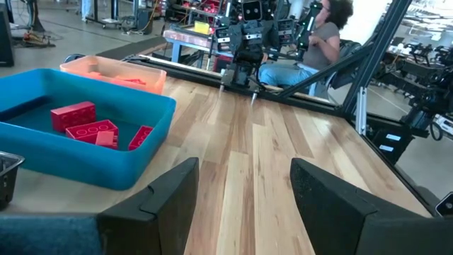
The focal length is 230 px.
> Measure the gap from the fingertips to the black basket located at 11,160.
around 10.2 in
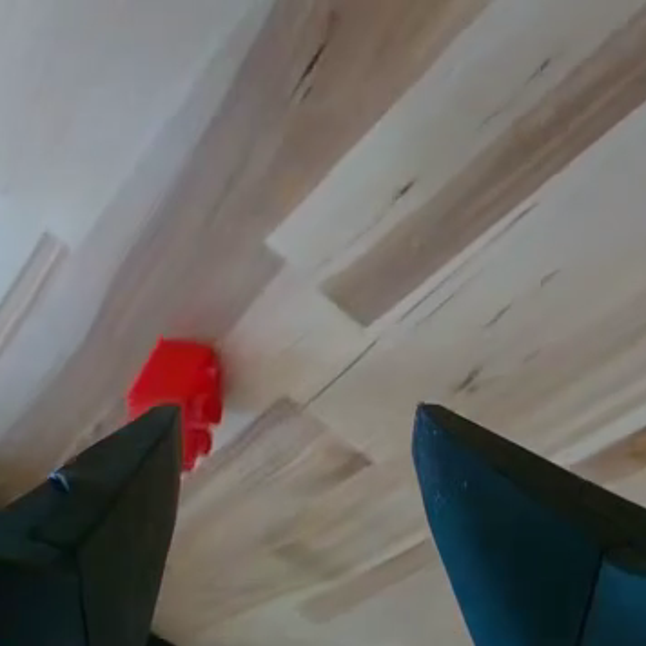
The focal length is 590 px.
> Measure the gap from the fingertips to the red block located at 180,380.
around 3.6 in
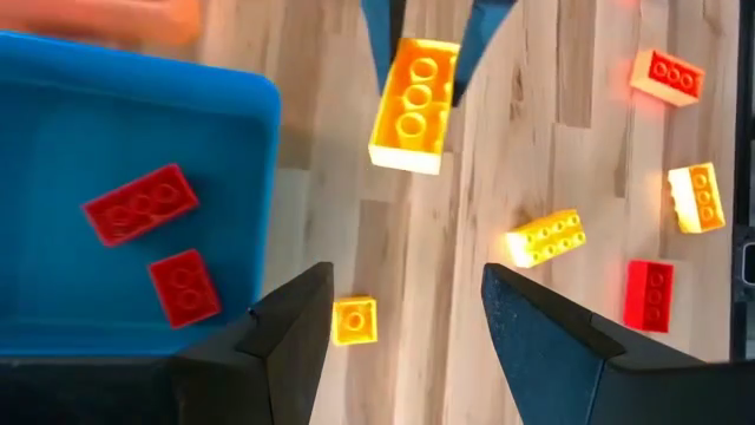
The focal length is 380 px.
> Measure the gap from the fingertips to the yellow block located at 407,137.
around 3.4 in
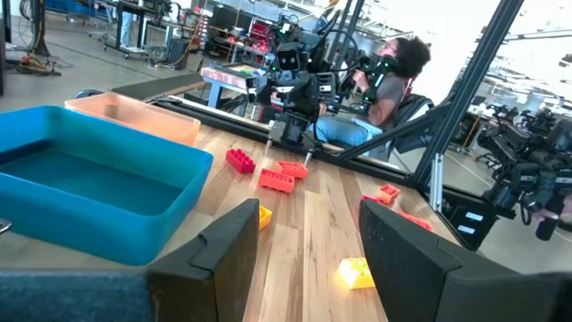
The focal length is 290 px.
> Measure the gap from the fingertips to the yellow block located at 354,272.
around 11.0 in
